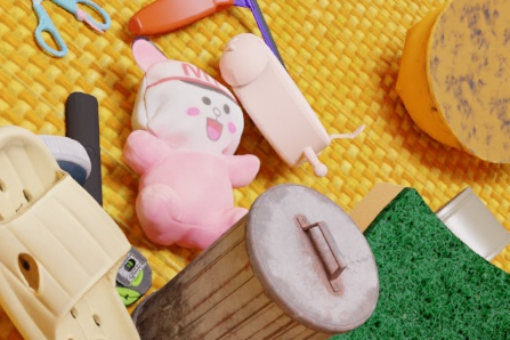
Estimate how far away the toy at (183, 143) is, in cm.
101.7
